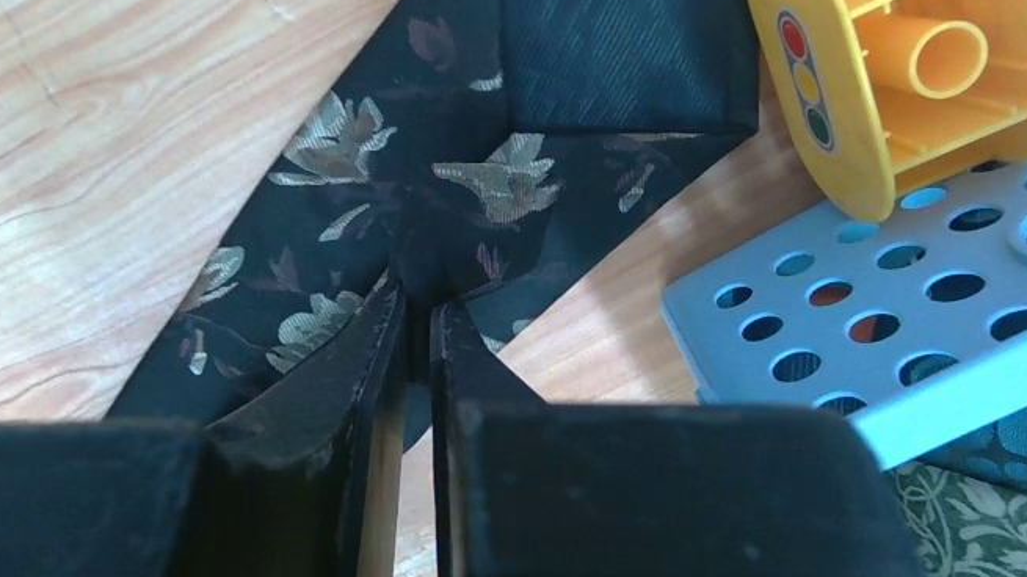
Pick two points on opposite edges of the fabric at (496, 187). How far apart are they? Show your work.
Actual size: about 7.7 cm
Endpoints: (347, 69), (593, 264)
Size in the image = sqrt((593 - 347)^2 + (264 - 69)^2) = 314 px
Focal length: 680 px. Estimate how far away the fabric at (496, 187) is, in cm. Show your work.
Distance from the camera = focal length * actual size / size in the image = 680 * 7.7 / 314 = 16.7 cm
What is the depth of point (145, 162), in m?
0.165
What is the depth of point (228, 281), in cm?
17.1
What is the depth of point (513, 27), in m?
0.148
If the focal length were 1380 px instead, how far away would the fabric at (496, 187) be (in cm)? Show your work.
Distance from the camera = focal length * actual size / size in the image = 1380 * 7.7 / 314 = 33.8 cm
